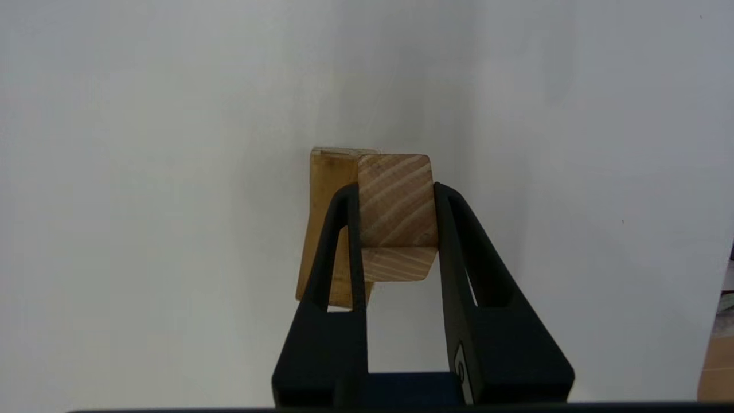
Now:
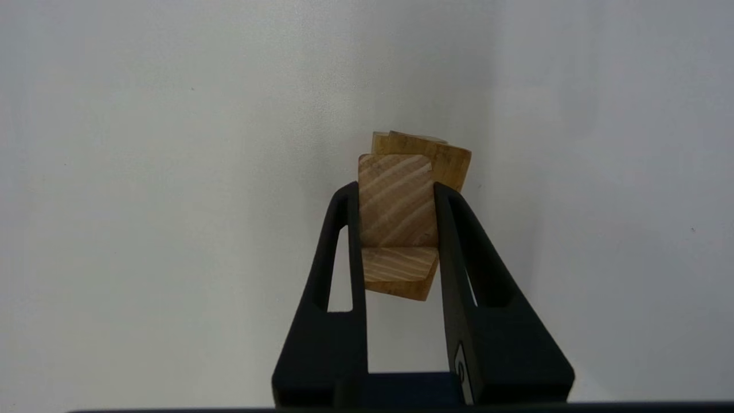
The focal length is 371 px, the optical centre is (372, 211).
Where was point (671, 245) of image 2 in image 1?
[606, 240]
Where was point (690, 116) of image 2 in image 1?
[615, 119]
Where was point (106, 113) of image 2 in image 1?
[50, 137]
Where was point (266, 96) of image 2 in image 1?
[209, 114]
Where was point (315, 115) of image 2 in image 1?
[258, 131]
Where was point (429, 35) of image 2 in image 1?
[363, 51]
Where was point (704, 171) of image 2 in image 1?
[631, 169]
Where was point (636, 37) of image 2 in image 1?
[561, 47]
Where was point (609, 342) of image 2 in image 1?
[555, 333]
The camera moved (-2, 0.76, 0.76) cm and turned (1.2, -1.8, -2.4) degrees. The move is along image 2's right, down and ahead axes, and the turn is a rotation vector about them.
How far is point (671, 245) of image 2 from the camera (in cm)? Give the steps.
Same point in image 1: (606, 240)
Lens distortion: small
With the camera's turn undone = (606, 240) rotated by (-1.2, 1.8, 2.4) degrees = (622, 259)
Shift in x = 622 - 671 = -49 px
Pixels from centre = 622 - 372 = 250 px
Depth = (focal length * move right - pixels from centre * move ahead) / shift = (371 * (-2) - 250 * 0.76) / (-49) = (-742 - 190) / (-49) = -932 / (-49) = 19.0 cm
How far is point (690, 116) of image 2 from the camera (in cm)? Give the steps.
Same point in image 1: (615, 119)
Lens distortion: small
With the camera's turn undone = (615, 119) rotated by (-1.2, 1.8, 2.4) degrees = (634, 136)
Shift in x = 634 - 690 = -56 px
Pixels from centre = 634 - 372 = 262 px
Depth = (focal length * move right - pixels from centre * move ahead) / shift = (371 * (-2) - 262 * 0.76) / (-56) = (-742 - 199.12) / (-56) = -941.12 / (-56) = 16.8 cm
